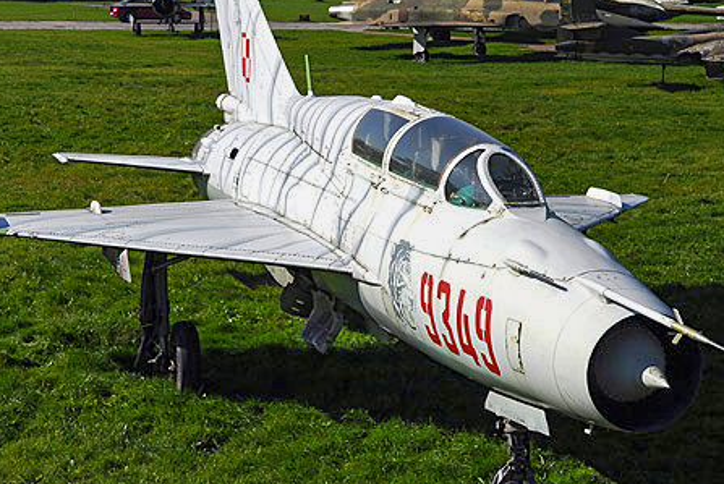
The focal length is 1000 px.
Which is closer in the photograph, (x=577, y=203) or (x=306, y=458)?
(x=306, y=458)

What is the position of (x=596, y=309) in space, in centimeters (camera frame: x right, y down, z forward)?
(168, 49, 716)

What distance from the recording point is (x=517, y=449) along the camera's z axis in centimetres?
831

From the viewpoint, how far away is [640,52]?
32795 millimetres

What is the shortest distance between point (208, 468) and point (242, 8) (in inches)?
343

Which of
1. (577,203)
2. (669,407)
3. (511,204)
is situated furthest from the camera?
(577,203)

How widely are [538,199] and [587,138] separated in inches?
682

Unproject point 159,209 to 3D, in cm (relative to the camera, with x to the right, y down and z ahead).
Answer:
(-253, -40, 1242)

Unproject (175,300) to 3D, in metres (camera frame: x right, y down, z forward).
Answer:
(-2.64, 0.82, 14.13)

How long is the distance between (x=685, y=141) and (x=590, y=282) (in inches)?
751

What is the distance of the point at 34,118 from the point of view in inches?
1020

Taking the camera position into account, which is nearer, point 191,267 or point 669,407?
point 669,407

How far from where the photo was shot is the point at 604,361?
7.08m

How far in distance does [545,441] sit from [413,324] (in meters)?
2.07

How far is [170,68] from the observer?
117ft

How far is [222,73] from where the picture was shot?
115 ft

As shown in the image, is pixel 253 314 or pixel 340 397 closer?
pixel 340 397

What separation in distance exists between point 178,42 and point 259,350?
35.6 meters

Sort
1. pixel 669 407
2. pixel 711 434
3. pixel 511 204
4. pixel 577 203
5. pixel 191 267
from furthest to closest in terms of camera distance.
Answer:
pixel 191 267 → pixel 577 203 → pixel 711 434 → pixel 511 204 → pixel 669 407

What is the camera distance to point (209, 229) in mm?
11178

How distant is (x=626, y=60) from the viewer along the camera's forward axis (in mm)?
33329

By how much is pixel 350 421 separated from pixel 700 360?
13.6ft

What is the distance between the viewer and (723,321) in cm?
1350
